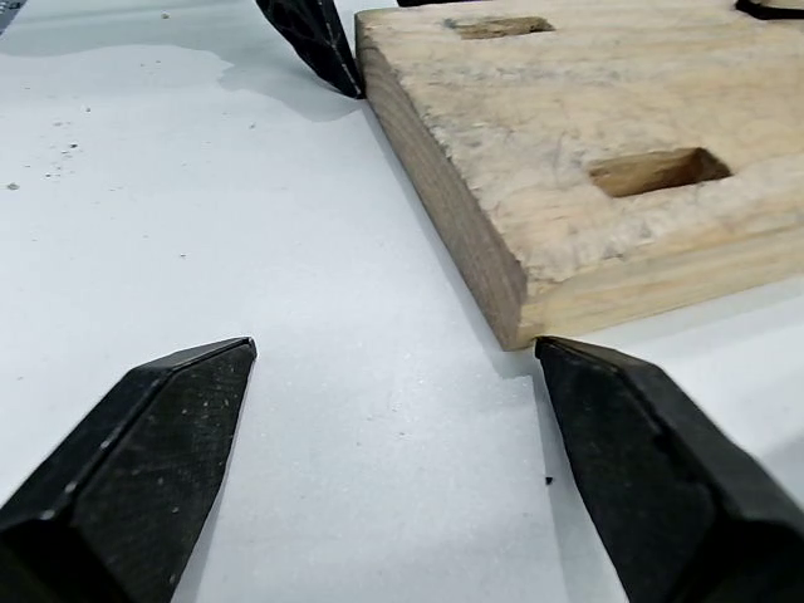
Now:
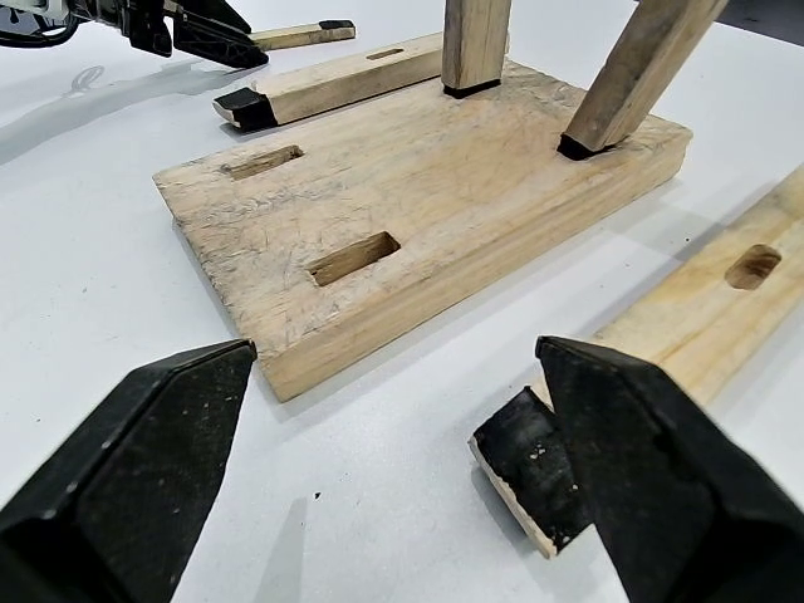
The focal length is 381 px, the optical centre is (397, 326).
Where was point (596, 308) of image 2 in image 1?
out of view
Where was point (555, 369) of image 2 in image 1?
on the gripper
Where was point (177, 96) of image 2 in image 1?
out of view
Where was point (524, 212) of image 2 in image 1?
out of view
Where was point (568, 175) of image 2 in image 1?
out of view
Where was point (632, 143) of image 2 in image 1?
out of view
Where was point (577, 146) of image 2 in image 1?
out of view
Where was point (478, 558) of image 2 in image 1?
out of view
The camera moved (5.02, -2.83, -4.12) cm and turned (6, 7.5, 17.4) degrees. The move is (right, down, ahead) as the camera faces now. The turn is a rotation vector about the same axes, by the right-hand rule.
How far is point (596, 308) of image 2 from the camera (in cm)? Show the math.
Same point in image 1: out of view, so can't triangulate
Depth: about 16.0 cm
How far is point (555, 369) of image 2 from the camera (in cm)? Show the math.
Same point in image 1: it moves with the camera, so can't triangulate
Depth: about 8.8 cm
